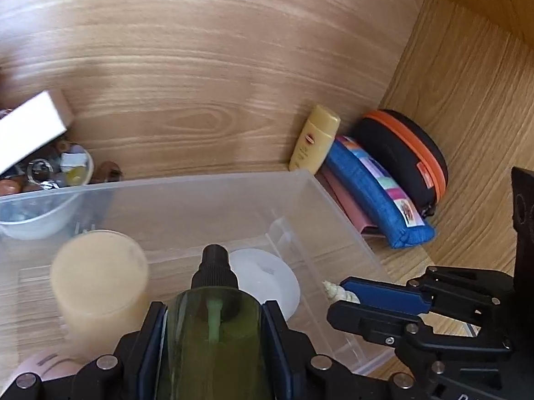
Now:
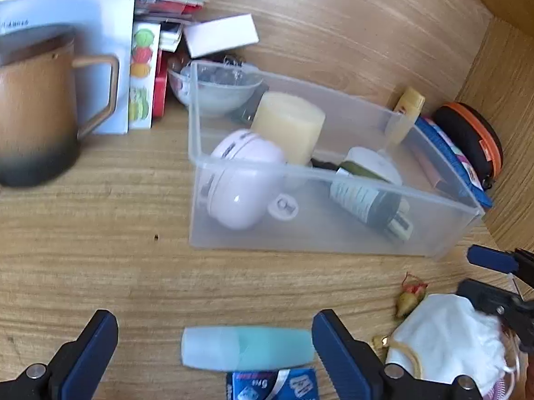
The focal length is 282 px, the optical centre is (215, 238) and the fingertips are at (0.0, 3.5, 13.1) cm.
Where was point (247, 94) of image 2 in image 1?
[68, 211]
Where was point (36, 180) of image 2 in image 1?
out of view
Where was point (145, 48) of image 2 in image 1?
out of view
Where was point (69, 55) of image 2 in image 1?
out of view
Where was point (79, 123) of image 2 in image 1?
out of view
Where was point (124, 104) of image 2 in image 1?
out of view
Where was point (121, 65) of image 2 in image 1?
out of view
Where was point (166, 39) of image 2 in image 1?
out of view
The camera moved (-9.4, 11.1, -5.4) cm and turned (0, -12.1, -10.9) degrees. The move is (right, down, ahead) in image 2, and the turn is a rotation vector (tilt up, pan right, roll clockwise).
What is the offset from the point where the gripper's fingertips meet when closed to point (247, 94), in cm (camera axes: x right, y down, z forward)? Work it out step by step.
In image 1: (68, 211)
Lens distortion: too large to triangulate
Depth by eye ≈ 24.9 cm
Right of the camera ≈ 3.1 cm
Down from the camera ≈ -14.1 cm
From the fingertips = (right, down, depth) − fingertips = (3.1, -14.1, 24.9) − (0.0, 3.5, 13.1) = (3.1, -17.6, 11.8) cm
Between the fingers? no
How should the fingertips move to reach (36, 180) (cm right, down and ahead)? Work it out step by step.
In image 1: out of view, so can't triangulate
Depth by eye ≈ 18.5 cm
Right of the camera ≈ -14.0 cm
Down from the camera ≈ -4.6 cm
From the fingertips = (right, down, depth) − fingertips = (-14.0, -4.6, 18.5) − (0.0, 3.5, 13.1) = (-14.0, -8.1, 5.4) cm
Between the fingers? no
